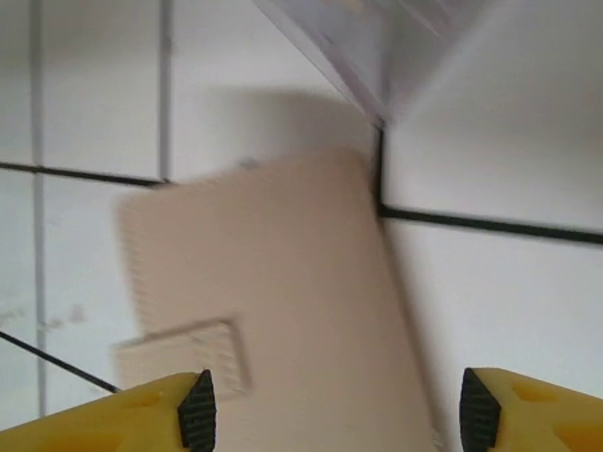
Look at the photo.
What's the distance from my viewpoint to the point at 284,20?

173 mm

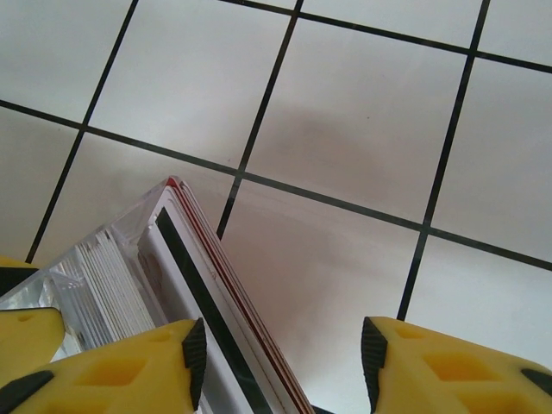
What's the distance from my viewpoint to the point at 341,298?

170 mm

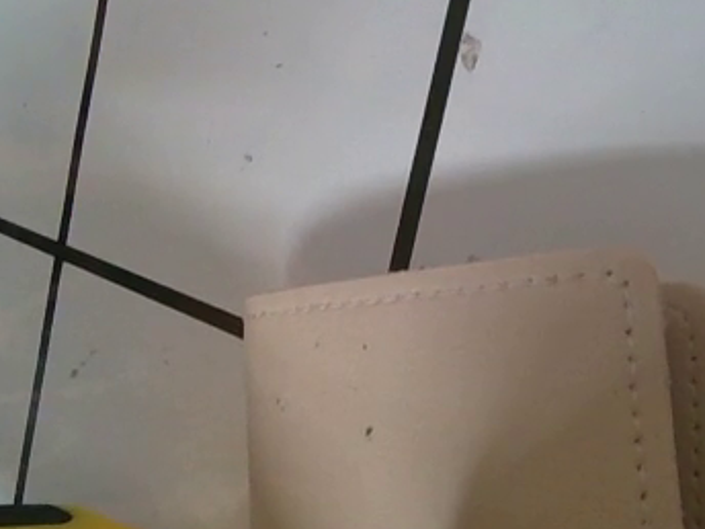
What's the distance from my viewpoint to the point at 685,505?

99 mm

